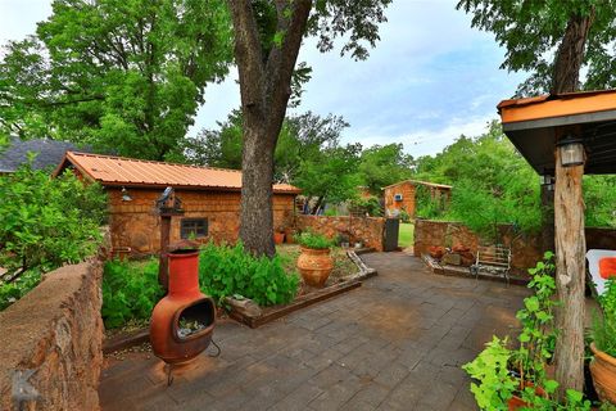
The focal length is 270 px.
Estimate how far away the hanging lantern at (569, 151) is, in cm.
224.4
